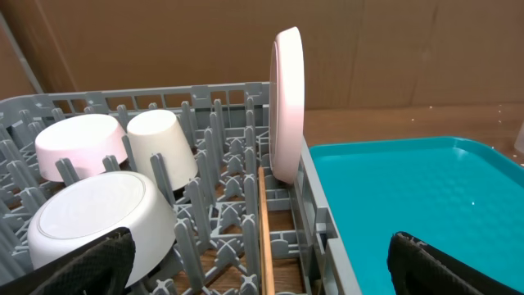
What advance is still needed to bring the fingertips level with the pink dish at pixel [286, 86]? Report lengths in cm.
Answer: Looks like 17 centimetres.
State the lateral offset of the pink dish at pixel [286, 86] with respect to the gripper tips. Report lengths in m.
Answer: Maybe 0.02 metres right.
